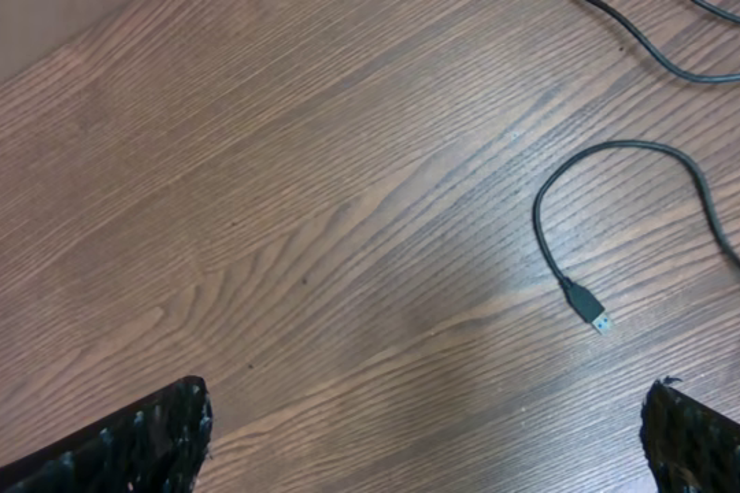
Measure the gap from the fingertips to the USB plug at [583, 300].
1: 38.2 cm
2: 25.8 cm
2
